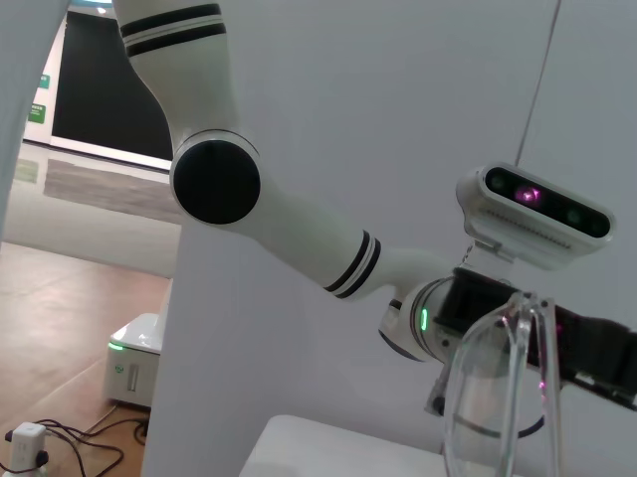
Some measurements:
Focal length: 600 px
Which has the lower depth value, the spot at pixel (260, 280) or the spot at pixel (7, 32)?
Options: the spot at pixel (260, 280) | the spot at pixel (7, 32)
the spot at pixel (7, 32)
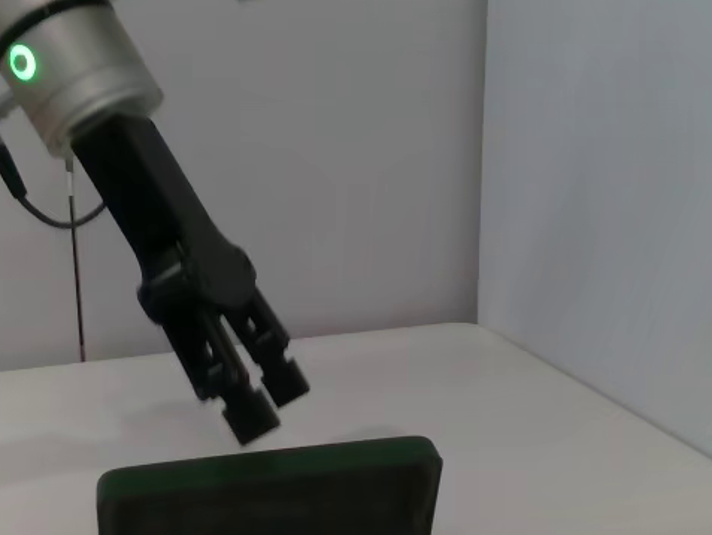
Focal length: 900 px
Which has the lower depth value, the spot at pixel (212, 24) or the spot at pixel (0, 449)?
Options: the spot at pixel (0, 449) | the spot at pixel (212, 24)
the spot at pixel (0, 449)
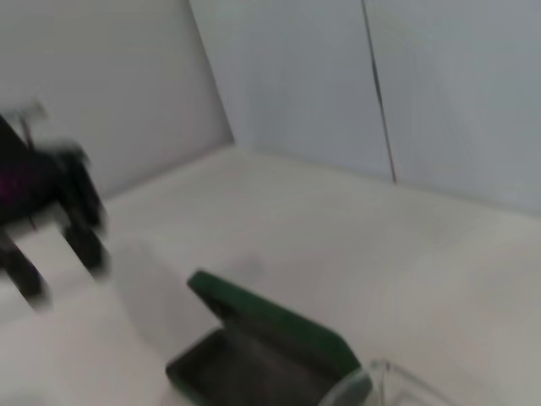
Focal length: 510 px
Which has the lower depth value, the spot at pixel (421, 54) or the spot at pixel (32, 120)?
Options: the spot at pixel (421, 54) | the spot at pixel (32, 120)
the spot at pixel (421, 54)
